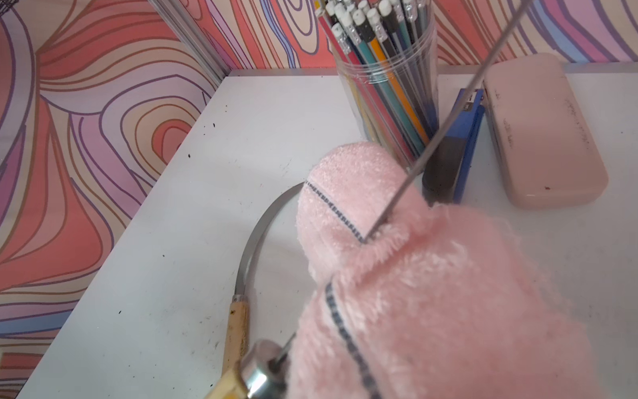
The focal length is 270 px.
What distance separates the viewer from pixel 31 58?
42.5 cm

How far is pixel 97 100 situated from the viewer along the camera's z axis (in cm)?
49.7

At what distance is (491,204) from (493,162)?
4.9cm

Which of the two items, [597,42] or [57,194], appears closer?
[597,42]

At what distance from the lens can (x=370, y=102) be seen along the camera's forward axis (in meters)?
0.24

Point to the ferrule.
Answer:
[263, 374]

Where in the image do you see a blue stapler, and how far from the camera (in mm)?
(458,142), 258 mm

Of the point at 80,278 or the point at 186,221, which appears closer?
the point at 186,221

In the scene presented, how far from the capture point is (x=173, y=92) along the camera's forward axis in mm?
598

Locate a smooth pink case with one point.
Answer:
(541, 129)

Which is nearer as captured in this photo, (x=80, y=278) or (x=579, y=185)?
(x=579, y=185)

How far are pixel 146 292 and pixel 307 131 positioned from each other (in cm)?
33.3

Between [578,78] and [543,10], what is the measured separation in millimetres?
80

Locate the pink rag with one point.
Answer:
(437,317)

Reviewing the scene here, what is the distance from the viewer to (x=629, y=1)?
0.835 ft

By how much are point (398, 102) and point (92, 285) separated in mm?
555

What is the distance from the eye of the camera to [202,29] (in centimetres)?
57.8

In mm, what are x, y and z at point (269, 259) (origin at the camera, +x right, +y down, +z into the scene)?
(-63, 72, 348)

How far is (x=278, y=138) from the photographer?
1.475 ft

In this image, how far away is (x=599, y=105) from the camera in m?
0.27

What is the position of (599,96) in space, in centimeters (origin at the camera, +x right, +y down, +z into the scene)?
(29.7, -10.2, 27.2)
